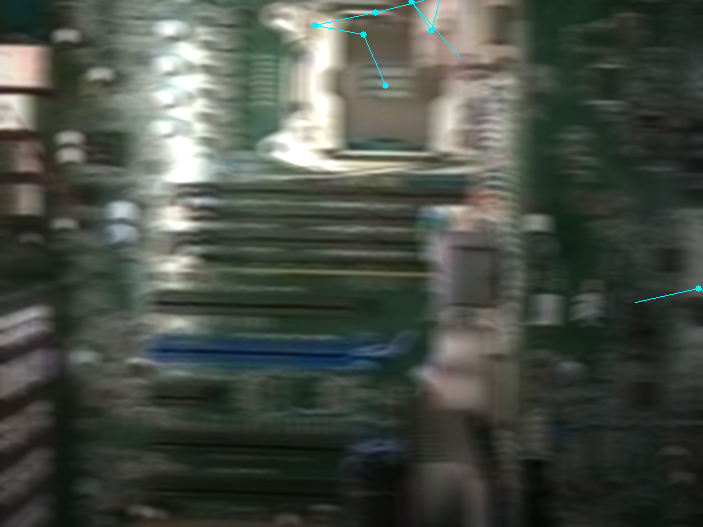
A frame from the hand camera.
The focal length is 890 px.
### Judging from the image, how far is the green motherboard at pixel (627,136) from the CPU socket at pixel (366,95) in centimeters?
Around 11.2cm

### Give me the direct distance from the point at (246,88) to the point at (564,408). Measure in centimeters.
Around 19.3cm

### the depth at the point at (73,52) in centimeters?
Around 38.3cm

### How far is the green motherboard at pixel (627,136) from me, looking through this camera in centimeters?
Around 36.7cm

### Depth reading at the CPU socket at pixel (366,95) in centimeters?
Around 37.2cm

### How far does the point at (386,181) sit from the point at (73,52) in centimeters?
Around 14.5cm

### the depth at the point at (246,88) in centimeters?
Around 37.8cm

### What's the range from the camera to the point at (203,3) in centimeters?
Around 37.5cm

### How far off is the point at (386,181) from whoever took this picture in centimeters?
Around 37.6cm

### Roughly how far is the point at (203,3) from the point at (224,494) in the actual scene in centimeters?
Around 21.2cm

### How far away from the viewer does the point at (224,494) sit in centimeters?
Around 39.4cm

